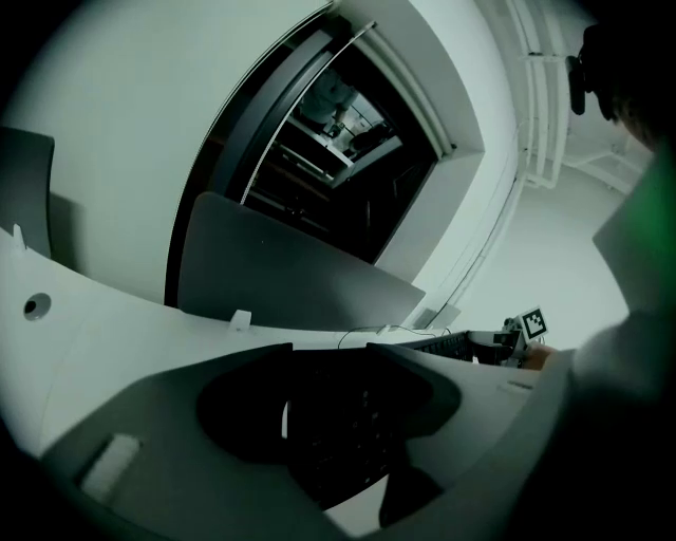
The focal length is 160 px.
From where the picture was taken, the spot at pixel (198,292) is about 24 centimetres away.
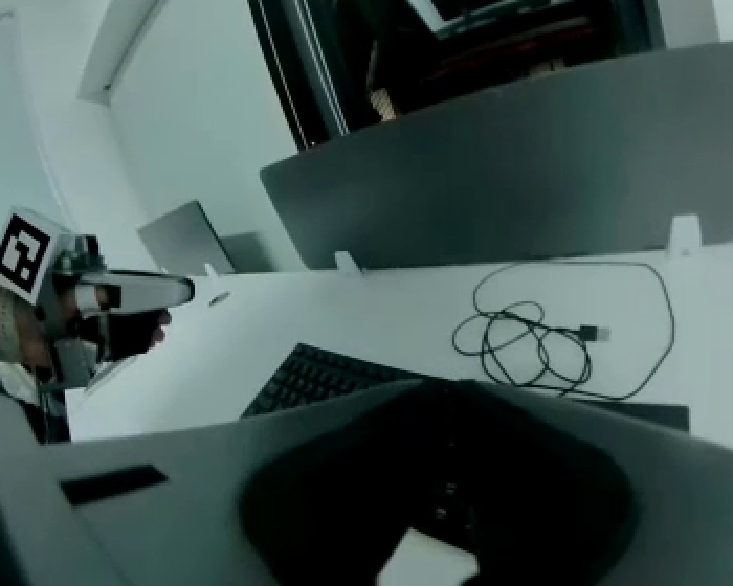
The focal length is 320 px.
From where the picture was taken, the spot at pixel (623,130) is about 23 centimetres away.
